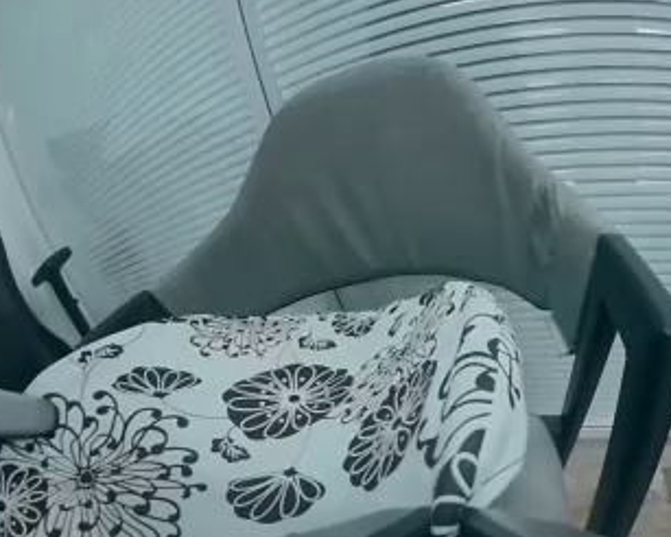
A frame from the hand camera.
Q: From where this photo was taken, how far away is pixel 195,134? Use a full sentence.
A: In this image, the depth of pixel 195,134 is roughly 68.8 cm.
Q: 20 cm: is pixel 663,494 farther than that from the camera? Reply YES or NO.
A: YES.
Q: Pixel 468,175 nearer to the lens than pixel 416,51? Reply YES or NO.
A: YES.
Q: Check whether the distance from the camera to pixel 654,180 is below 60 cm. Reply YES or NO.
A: YES.
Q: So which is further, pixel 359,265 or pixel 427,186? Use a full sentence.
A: Of pixel 359,265 and pixel 427,186, the more remote from the camera is pixel 359,265.
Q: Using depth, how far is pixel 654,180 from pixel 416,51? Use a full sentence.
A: Measured point to point, pixel 654,180 and pixel 416,51 are 37.8 cm apart.
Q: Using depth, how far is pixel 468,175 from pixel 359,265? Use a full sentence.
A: Taking depth into account, pixel 468,175 and pixel 359,265 are 16.5 cm apart.
